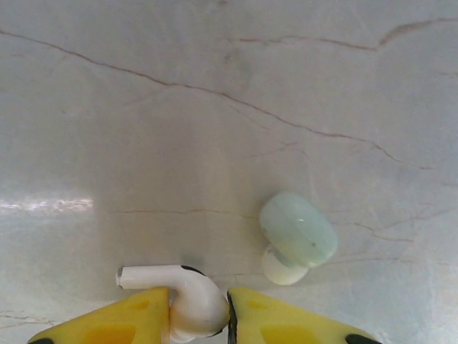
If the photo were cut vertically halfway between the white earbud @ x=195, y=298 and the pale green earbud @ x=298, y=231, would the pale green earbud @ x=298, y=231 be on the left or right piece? Right
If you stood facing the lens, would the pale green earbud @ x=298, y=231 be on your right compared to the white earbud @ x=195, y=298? No
